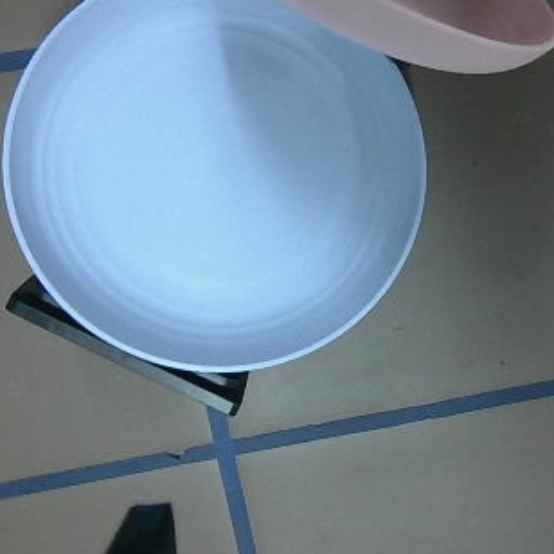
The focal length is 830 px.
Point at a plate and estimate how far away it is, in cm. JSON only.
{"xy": [216, 157], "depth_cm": 43.7}
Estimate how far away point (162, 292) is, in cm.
42.6
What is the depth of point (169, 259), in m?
0.434
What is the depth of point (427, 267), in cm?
48.0
